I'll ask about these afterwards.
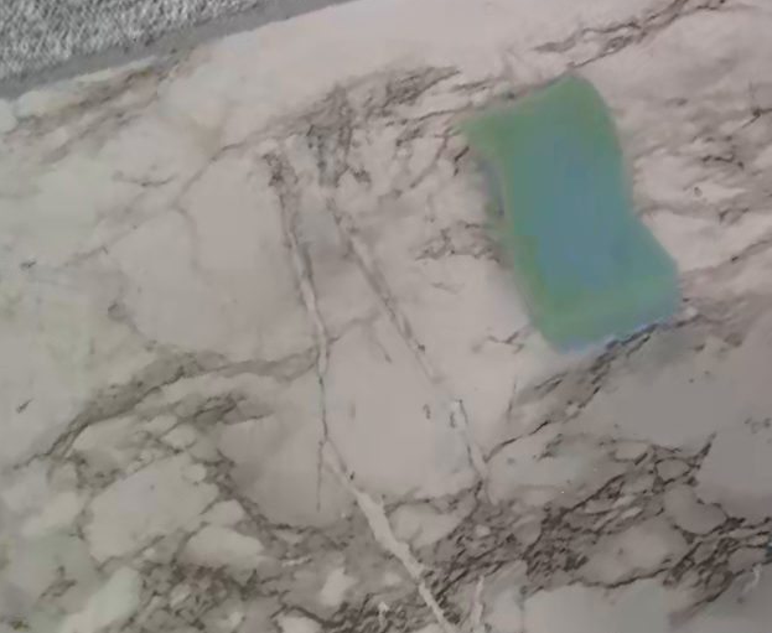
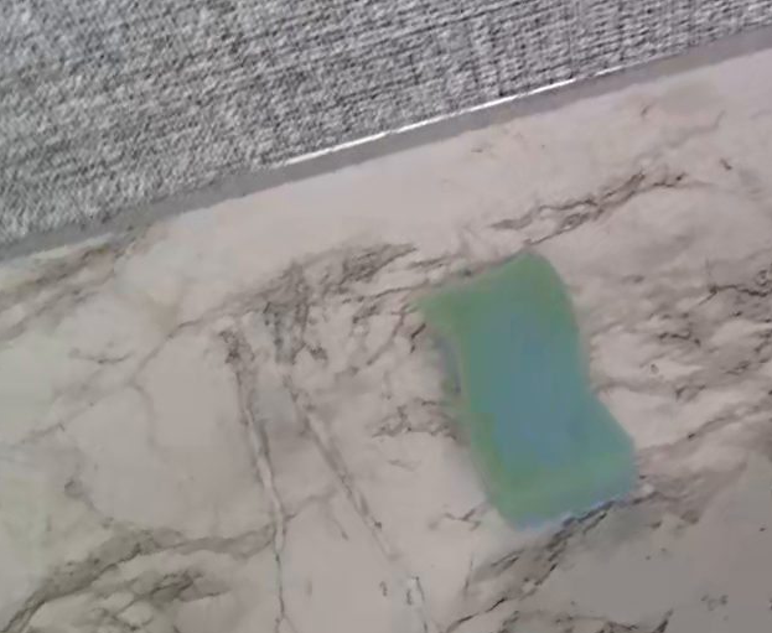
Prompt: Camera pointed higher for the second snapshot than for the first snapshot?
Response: yes

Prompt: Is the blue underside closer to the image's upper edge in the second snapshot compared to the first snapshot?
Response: no

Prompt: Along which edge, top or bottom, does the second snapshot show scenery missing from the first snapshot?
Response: top

